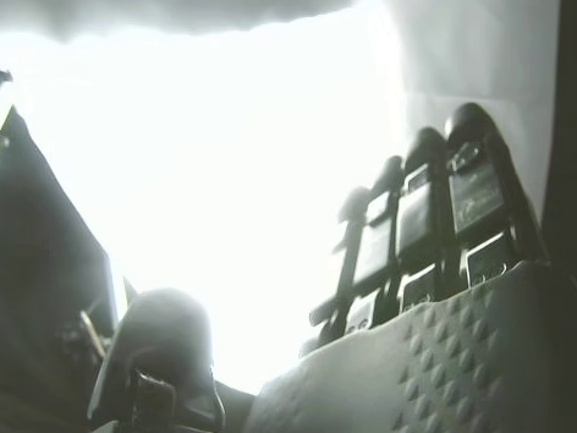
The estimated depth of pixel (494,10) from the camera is 0.23 m.
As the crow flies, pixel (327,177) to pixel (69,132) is 0.38 m.
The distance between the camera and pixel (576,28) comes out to 0.21 m.
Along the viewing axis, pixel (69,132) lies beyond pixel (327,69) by 0.23 m.
